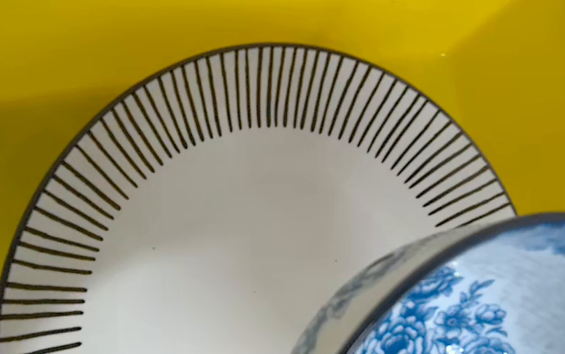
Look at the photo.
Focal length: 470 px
How far does the surface at [81, 1] lie from the point of view of this shot (millimeters)? 155 mm.
How far back from the lens is the surface at [275, 192] (millimeters)? 202 mm.
Check: the surface at [240, 171] nearer than 110 mm to camera? Nope.
What is the depth value of the surface at [152, 123] (millimeters)? 171 mm.
The surface at [487, 266] and the surface at [299, 210]: which one is nearer to the camera? The surface at [487, 266].
Depth estimate for the surface at [180, 273], please. (Unit: millimeters) 186 mm.
